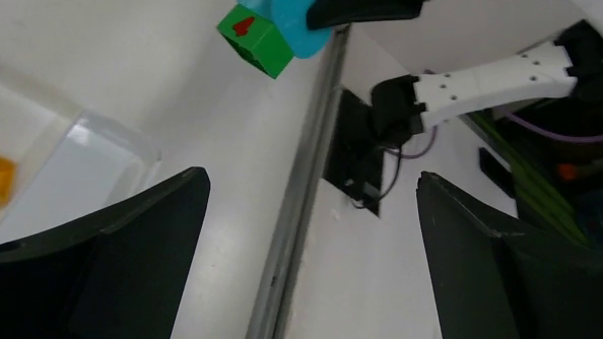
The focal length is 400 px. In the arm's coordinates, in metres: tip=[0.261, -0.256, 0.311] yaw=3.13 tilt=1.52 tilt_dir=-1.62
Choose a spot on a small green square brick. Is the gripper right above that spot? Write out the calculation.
Small green square brick: at (254, 36)
Spot straight below the gripper: (98, 309)
Gap right in the image ≈ -0.018 m (measured in the arm's xy plane; from this camera angle, the point appears right of the landing spot)
Gap up in the image ≈ 0.094 m
Image right, in the arm's axes = (cos(yaw), sin(yaw)) = (cos(3.13), sin(3.13)) = (-1.000, 0.012)
Image up, in the arm's axes = (-sin(yaw), cos(yaw)) = (-0.012, -1.000)
Move = gap right * image right + gap up * image up = -0.018 * (-1.000, 0.012) + 0.094 * (-0.012, -1.000) = (0.017, -0.094) m
New position = tip + move = (0.261, -0.256) + (0.017, -0.094) = (0.278, -0.350) m
Length of the move = sqrt(0.017^2 + (-0.094)^2) = 0.096 m
Lined up (within 0.02 m)? 0.096 >= 0.02, so no
